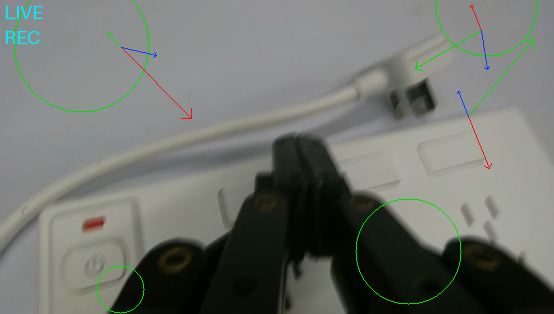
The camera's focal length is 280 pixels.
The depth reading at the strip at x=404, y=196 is 12 cm.
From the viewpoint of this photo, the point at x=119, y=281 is 9 cm away.
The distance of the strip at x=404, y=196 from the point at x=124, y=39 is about 16 cm.
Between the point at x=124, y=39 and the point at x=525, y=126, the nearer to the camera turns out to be the point at x=525, y=126.
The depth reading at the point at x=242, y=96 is 15 cm.
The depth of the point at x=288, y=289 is 10 cm.
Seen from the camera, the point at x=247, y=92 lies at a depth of 15 cm.
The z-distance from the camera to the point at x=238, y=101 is 15 cm.
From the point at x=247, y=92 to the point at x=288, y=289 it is 10 cm.
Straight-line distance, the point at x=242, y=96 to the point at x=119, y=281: 10 cm.
